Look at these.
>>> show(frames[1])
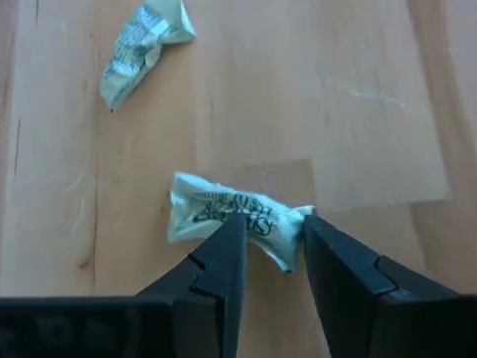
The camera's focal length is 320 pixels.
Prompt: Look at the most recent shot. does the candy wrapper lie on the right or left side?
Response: left

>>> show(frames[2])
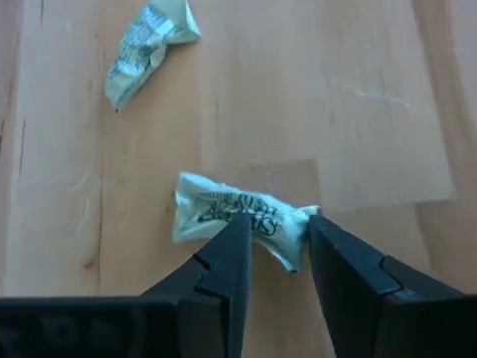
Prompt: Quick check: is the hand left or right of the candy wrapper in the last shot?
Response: right

